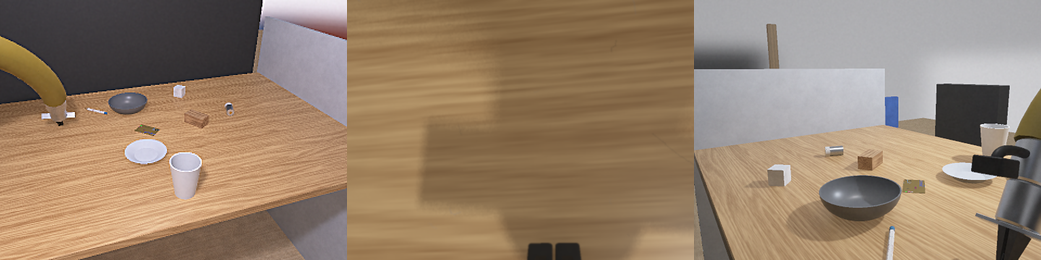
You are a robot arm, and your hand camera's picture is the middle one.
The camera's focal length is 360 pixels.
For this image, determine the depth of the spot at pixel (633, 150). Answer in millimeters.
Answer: Roughly 142 millimeters.
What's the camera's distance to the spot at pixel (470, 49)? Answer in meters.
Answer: Roughly 0.17 meters.
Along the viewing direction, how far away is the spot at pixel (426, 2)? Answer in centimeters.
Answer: Roughly 18 centimeters.
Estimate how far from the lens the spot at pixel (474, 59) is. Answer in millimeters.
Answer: Roughly 166 millimeters.
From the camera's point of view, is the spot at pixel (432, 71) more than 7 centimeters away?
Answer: Yes.
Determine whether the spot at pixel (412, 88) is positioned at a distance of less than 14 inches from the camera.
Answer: Yes.
